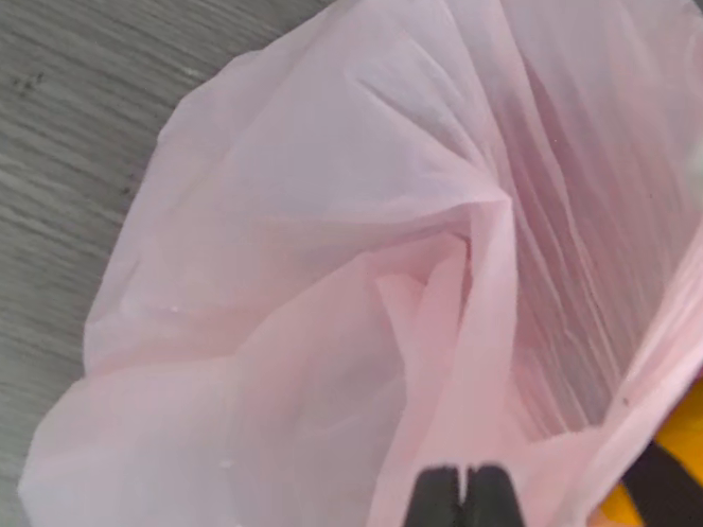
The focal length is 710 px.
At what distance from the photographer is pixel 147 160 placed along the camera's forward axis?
0.227 m

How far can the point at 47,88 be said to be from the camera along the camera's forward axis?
222mm

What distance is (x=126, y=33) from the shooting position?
226 mm

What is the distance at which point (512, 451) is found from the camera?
0.121 metres

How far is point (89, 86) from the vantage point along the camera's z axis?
8.83 inches
